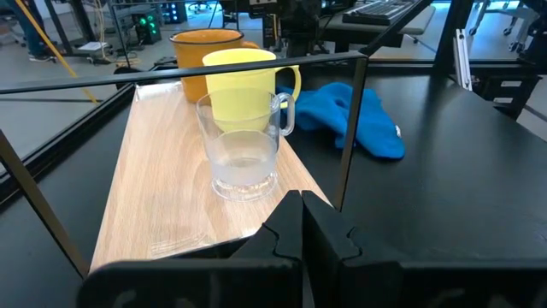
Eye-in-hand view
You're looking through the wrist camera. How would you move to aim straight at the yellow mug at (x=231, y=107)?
left: 2.1 in, up: 0.3 in

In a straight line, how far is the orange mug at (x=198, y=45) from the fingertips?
13.8 in

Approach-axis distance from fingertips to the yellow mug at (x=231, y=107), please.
6.8 in

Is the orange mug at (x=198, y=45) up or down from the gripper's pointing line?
up

